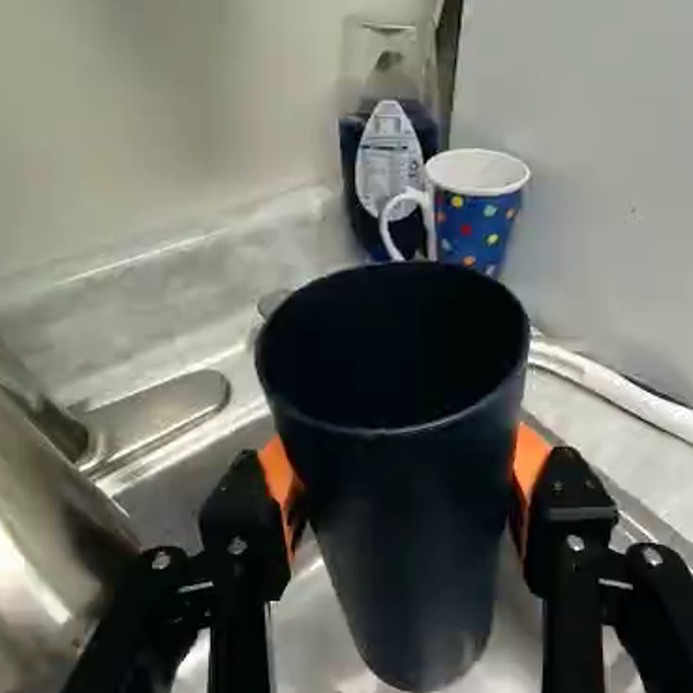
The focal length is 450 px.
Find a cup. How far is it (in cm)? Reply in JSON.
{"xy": [470, 203], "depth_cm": 35.7}
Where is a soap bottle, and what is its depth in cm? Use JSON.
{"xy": [387, 124], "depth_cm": 37.8}
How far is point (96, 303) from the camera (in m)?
0.364
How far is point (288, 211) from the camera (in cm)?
43.4
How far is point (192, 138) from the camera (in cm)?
36.4
